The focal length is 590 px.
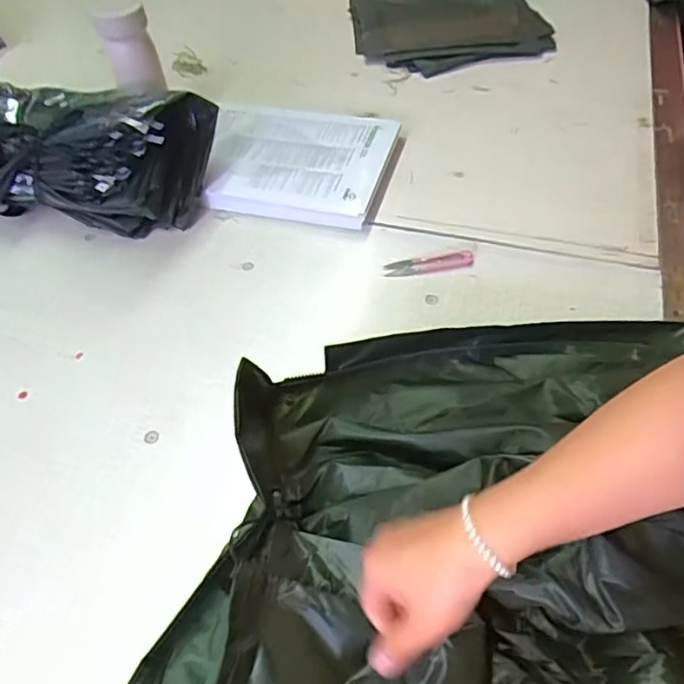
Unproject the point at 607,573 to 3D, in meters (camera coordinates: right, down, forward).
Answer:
(0.178, 0.155, 0.393)

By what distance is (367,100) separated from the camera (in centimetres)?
98.6

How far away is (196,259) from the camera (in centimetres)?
72.7

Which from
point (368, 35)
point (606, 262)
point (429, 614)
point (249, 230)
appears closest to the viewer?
point (429, 614)

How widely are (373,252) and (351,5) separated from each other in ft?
2.254

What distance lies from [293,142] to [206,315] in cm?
30.1

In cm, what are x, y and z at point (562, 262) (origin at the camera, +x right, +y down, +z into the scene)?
(25.4, -9.2, 67.5)

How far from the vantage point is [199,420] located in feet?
1.886

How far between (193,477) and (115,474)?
71 millimetres

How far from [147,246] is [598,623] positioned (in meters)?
0.625

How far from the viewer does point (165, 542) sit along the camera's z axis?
0.492 m

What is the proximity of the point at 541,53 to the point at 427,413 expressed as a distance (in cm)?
78.0

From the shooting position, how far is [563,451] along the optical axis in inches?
13.68

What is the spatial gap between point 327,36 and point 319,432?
2.508ft

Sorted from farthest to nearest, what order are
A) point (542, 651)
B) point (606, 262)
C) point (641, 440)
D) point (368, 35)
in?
point (368, 35), point (606, 262), point (542, 651), point (641, 440)

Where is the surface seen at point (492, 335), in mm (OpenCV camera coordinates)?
(152, -7, 591)

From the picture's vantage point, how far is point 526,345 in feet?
1.939

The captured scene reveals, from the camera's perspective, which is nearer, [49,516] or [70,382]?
[49,516]

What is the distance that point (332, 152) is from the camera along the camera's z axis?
0.785 metres

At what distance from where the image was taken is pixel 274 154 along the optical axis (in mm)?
797

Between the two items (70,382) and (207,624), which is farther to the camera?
(70,382)

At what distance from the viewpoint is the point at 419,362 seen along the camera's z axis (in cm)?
58.7

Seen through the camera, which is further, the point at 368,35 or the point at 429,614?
the point at 368,35
